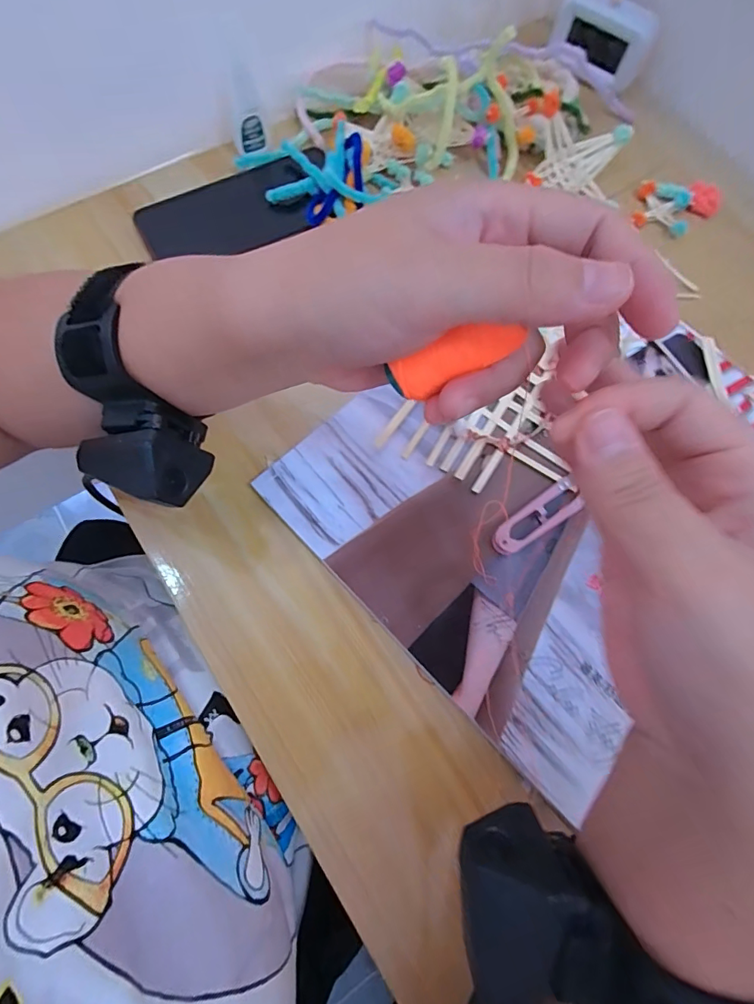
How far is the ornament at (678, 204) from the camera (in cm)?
38.9
